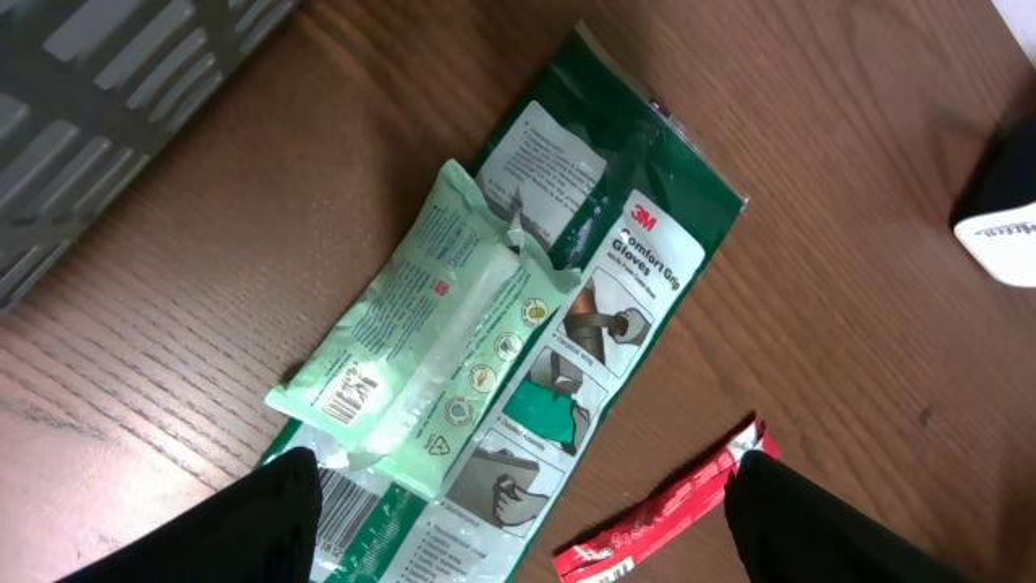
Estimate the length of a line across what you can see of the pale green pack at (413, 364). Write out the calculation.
True span ≈ 13.3 cm
Edge pixels: (337, 464), (520, 227)
Apparent span = √((520 - 337)² + (464 - 227)²) = 299 px
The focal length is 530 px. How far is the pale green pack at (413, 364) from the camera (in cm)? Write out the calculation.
Distance from the camera = focal length × true span / apparent span = 530 × 13.3 / 299 = 23.6 cm
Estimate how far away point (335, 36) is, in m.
0.232
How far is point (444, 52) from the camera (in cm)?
24.8
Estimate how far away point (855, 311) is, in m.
0.350
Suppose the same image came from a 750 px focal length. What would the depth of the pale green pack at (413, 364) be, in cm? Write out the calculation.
Distance from the camera = focal length × true span / apparent span = 750 × 13.3 / 299 = 33.4 cm
